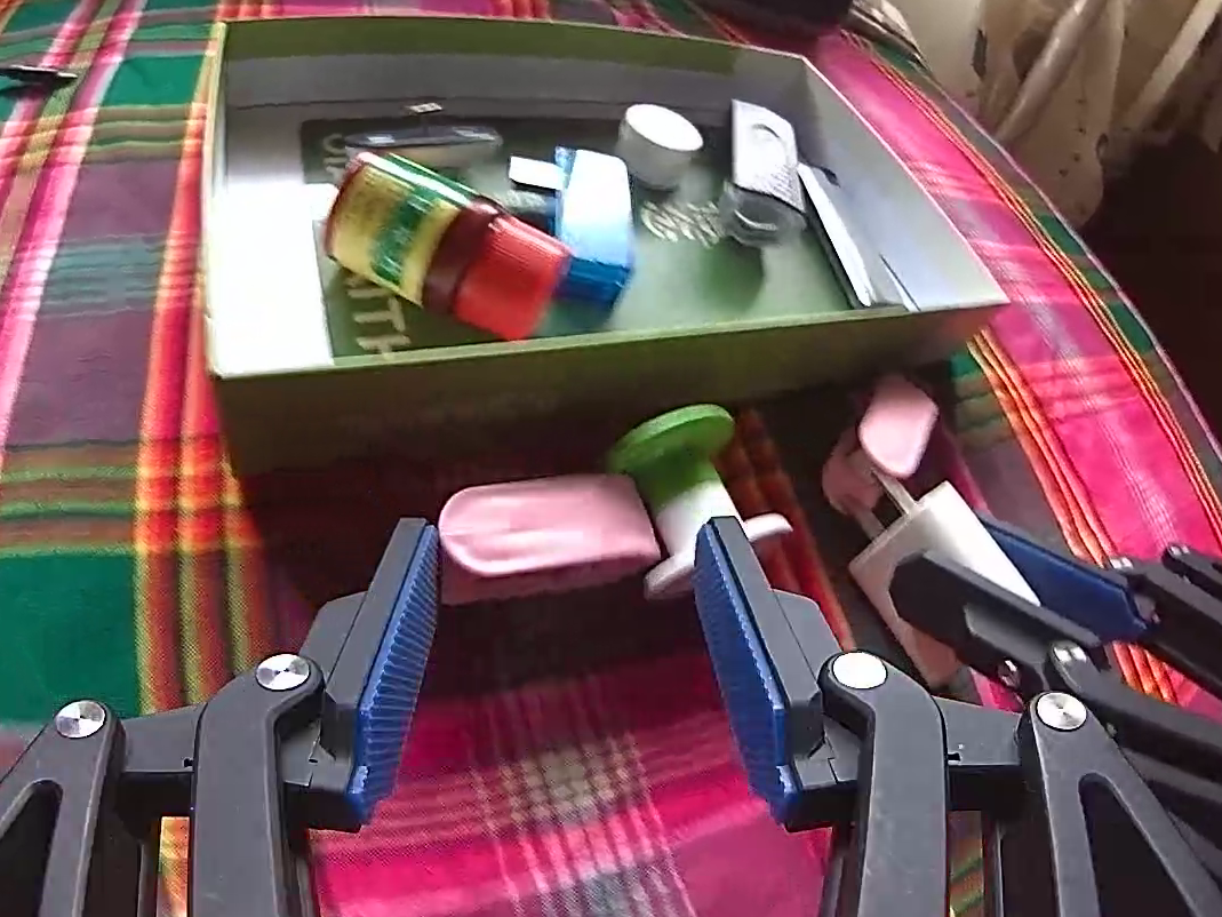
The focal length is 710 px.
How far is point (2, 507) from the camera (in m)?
0.116
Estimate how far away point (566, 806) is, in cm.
11.6
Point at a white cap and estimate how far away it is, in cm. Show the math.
Pixel: (656, 142)
Edge pixels: (622, 124), (689, 167)
Apparent size = sqrt((689 - 622)^2 + (167 - 124)^2) = 80 px
Physical size ≈ 2.7 cm
Distance = focal length * physical size / apparent size = 710 * 2.7 / 80 = 24.0 cm
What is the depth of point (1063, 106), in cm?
49.8
